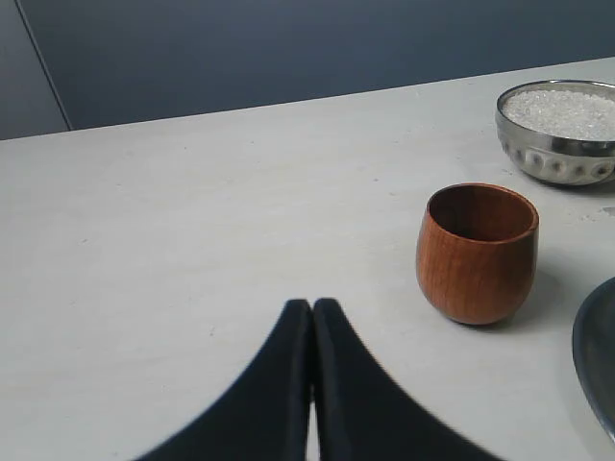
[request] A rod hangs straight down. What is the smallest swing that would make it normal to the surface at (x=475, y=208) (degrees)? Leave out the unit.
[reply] 89
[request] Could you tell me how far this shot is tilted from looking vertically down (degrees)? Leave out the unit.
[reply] 53
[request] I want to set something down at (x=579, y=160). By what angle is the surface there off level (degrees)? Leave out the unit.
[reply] 81
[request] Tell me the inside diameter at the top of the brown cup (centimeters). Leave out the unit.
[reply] 6
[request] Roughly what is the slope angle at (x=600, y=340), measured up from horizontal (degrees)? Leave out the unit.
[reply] 11
